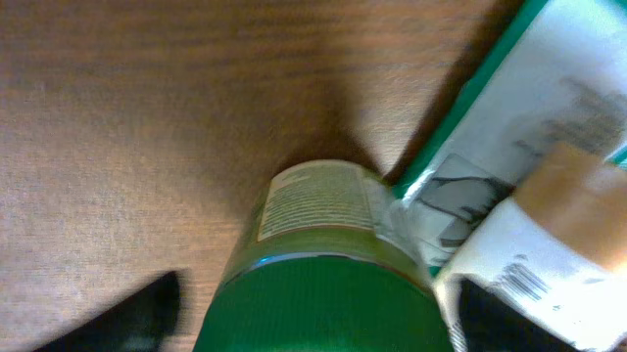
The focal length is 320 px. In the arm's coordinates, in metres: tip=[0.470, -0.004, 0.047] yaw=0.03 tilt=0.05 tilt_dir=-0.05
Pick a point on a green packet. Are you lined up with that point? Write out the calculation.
Green packet: at (543, 97)
Where the gripper would land: (305, 202)
Gap right in the picture ≈ 0.084 m
Gap up in the picture ≈ 0.050 m
Picture right, in the arm's axes = (cos(yaw), sin(yaw)) = (cos(0.03), sin(0.03)) = (1.000, 0.030)
Picture up, in the arm's axes = (-sin(yaw), cos(yaw)) = (-0.030, 1.000)
Move = gap right * picture right + gap up * picture up = 0.084 * (1.000, 0.030) + 0.050 * (-0.030, 1.000) = (0.083, 0.053) m
Goal = tip + move = (0.470, -0.004) + (0.083, 0.053) = (0.553, 0.049) m
Length of the move = sqrt(0.083^2 + 0.053^2) = 0.098 m
Lined up (within 0.02 m)? 0.098 >= 0.02, so no
